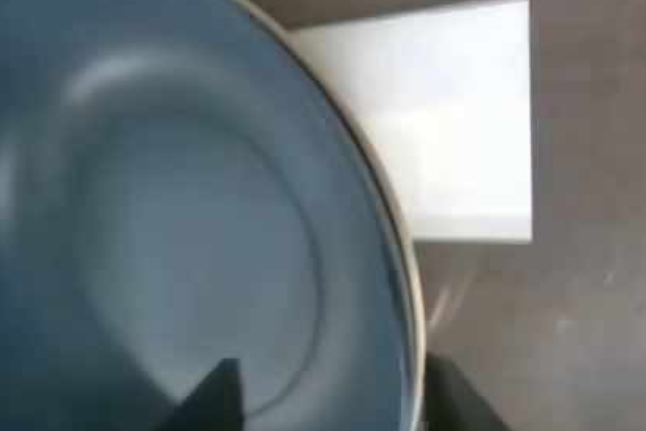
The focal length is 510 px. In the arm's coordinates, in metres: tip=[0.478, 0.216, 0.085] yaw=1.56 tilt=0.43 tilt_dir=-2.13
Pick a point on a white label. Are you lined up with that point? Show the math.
White label: pixel (435, 122)
Where the gripper would land: (413, 252)
Offset right in the image ≈ 0.006 m
Offset up in the image ≈ 0.044 m
Image right, in the arm's axes = (cos(yaw), sin(yaw)) = (cos(1.56), sin(1.56)) = (0.011, 1.000)
Image up, in the arm's axes = (-sin(yaw), cos(yaw)) = (-1.000, 0.011)
Move = offset right · image right + offset up · image up = 0.006 · (0.011, 1.000) + 0.044 · (-1.000, 0.011) = (-0.044, 0.006) m
Target = tip + move = (0.478, 0.216) + (-0.044, 0.006) = (0.434, 0.222) m
Distance to move = √((-0.044)² + 0.006²) = 0.044 m
Lined up (within 0.02 m)? 0.044 ≥ 0.02, so no
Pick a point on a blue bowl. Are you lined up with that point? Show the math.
Blue bowl: pixel (136, 232)
Where the gripper would land: (413, 252)
Offset right in the image ≈ -0.111 m
Offset up in the image ≈ -0.003 m
Image right, in the arm's axes = (cos(yaw), sin(yaw)) = (cos(1.56), sin(1.56)) = (0.011, 1.000)
Image up, in the arm's axes = (-sin(yaw), cos(yaw)) = (-1.000, 0.011)
Move = offset right · image right + offset up · image up = -0.111 · (0.011, 1.000) + (-0.003) · (-1.000, 0.011) = (0.002, -0.111) m
Target = tip + move = (0.478, 0.216) + (0.002, -0.111) = (0.480, 0.105) m
Distance to move = √(0.002² + (-0.111)²) = 0.111 m
Lined up (within 0.02 m)? 0.111 ≥ 0.02, so no
